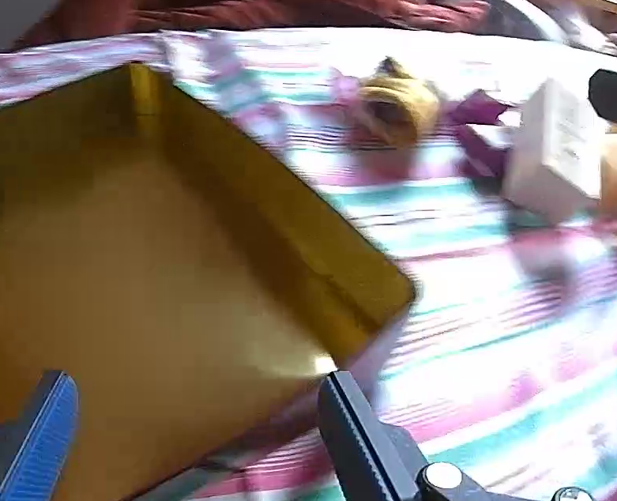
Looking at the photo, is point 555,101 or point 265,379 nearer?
point 265,379

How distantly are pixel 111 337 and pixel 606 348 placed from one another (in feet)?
0.971

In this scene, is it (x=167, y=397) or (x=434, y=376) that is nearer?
(x=167, y=397)

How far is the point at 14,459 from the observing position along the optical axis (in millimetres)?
71

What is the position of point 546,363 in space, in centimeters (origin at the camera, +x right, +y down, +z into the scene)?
(14.0, 6.3, 25.1)

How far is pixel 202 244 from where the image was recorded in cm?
28.2

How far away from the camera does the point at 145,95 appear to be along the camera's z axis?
340mm

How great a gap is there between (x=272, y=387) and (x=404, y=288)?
0.077 meters

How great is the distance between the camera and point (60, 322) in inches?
9.19

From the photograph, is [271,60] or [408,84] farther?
[271,60]

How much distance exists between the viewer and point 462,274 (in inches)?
11.43

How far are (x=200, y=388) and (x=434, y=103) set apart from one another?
0.282 meters

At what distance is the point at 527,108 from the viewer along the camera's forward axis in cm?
35.0

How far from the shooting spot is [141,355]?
228 mm

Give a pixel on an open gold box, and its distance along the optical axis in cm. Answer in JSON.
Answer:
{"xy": [80, 266], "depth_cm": 26.0}

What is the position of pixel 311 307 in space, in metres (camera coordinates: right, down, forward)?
(0.002, 0.031, 0.261)

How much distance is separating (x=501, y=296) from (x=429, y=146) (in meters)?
0.153

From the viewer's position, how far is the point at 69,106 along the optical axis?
31.4 centimetres
